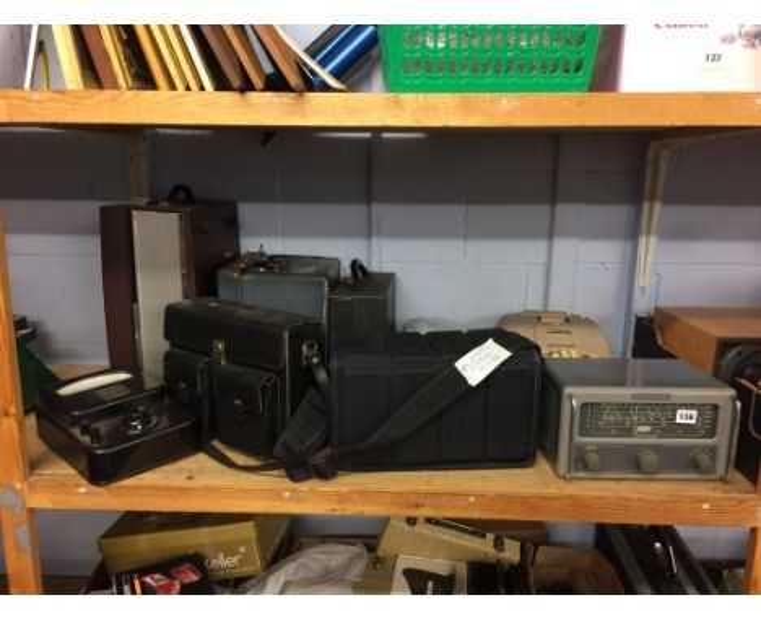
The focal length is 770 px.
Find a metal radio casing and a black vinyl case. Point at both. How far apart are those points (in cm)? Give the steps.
Metal radio casing: at (636, 420), depth ≈ 127.9 cm
Black vinyl case: at (452, 429), depth ≈ 130.6 cm
Offset across the image ≈ 30.4 cm
Depth offset = 130.6 - 127.9 = 2.7 cm
Straight-line distance = √(offset across the image² + depth offset²) = √(30.4² + 2.7²) = 30.5 cm
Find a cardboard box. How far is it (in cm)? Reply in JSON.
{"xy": [194, 537], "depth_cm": 160.0}
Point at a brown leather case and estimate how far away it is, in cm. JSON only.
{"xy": [195, 254], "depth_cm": 152.7}
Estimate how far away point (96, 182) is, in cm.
178.4
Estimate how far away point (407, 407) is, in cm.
127.5
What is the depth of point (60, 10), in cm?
122.3
